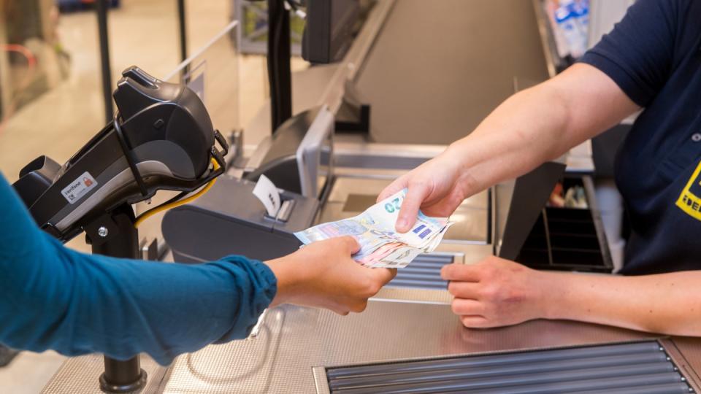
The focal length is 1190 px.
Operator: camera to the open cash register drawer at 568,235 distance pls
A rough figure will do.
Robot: 65 inches.
